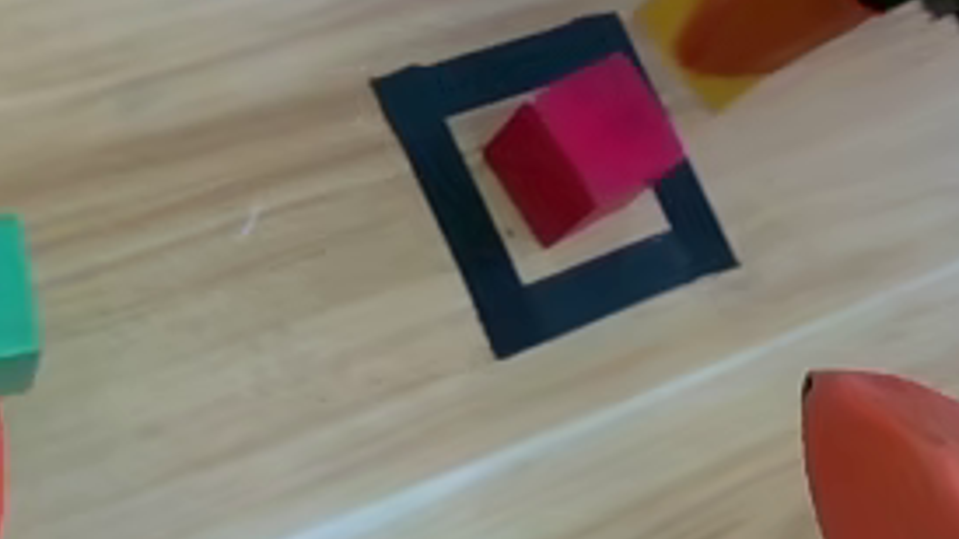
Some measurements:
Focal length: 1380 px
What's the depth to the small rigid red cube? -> about 426 mm
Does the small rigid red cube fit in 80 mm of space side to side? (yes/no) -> yes
